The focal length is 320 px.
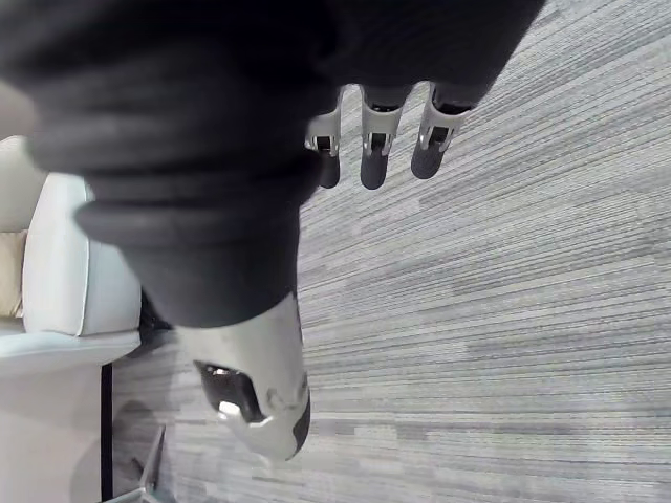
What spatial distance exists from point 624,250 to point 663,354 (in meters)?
0.144

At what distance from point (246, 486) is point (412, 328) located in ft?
2.261

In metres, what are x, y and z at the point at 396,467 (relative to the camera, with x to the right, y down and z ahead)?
(0.140, 0.403, 0.620)

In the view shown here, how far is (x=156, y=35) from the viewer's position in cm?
3.7

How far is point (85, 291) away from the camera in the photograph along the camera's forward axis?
39.99 inches

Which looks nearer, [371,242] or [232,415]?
[232,415]

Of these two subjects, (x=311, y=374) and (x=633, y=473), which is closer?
(x=633, y=473)

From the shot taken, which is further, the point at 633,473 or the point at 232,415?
the point at 633,473

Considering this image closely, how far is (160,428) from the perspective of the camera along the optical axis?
123.2 centimetres

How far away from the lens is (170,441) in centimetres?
117.8

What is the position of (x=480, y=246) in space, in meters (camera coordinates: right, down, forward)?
(0.275, -0.029, 0.562)

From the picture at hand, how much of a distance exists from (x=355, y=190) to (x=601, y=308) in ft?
1.667

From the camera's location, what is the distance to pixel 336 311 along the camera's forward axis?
29.85 inches

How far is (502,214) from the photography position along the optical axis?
544mm

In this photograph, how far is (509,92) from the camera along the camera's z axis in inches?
22.03

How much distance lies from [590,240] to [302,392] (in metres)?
0.562

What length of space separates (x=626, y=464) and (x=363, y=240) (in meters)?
0.556

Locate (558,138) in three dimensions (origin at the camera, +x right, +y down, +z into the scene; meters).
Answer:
(0.372, -0.199, 0.504)

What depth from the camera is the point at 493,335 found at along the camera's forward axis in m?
0.536

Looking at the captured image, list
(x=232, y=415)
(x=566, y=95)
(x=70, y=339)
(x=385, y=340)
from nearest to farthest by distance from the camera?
(x=232, y=415), (x=566, y=95), (x=385, y=340), (x=70, y=339)

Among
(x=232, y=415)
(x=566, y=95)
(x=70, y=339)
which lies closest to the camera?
(x=232, y=415)

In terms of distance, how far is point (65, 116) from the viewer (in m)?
0.041
